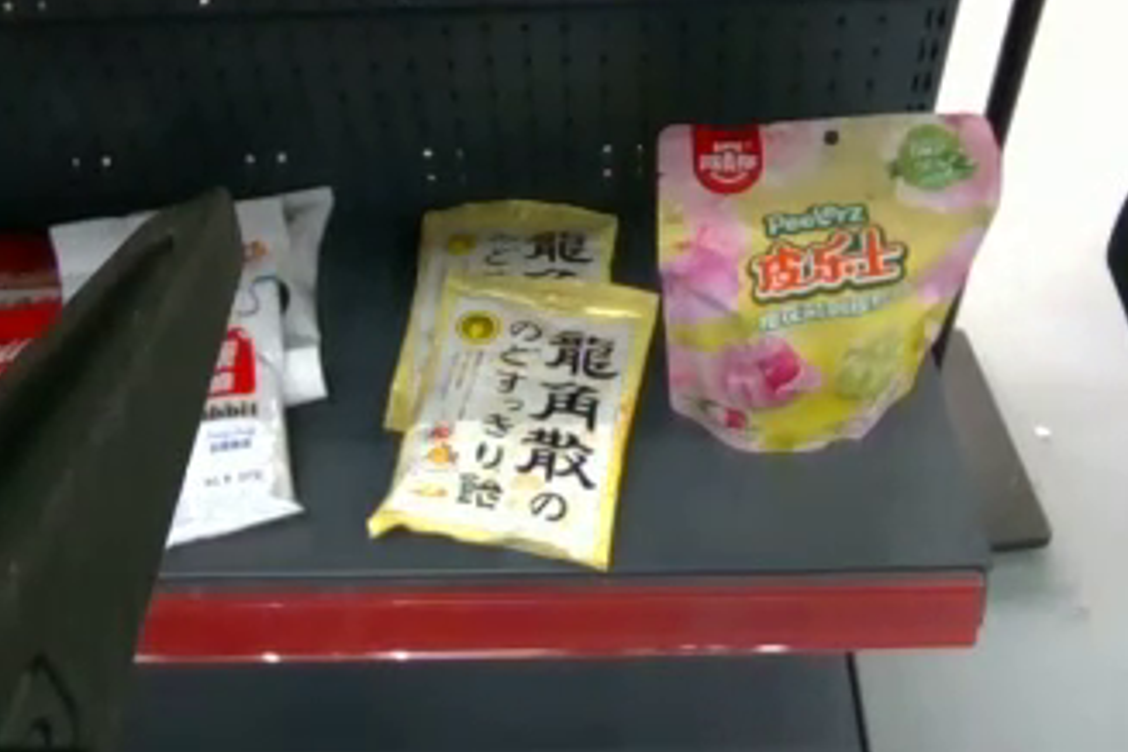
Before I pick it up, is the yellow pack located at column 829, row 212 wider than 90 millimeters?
yes
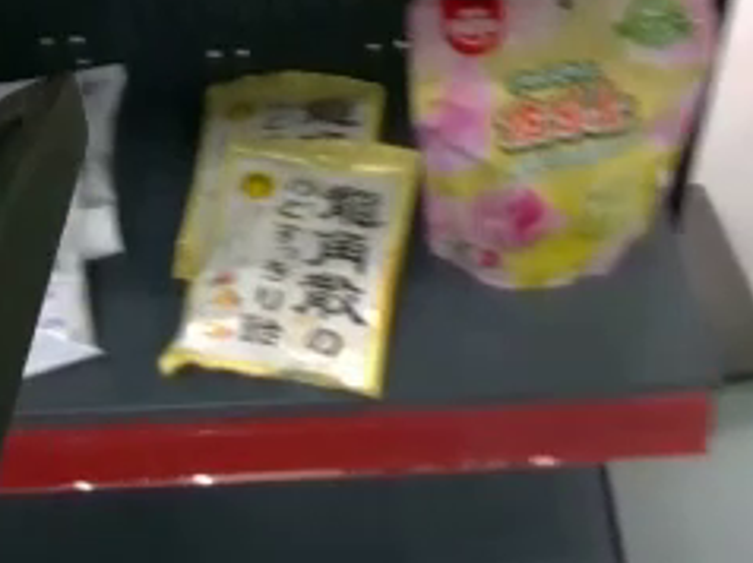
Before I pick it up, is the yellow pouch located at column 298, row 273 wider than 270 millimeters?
no
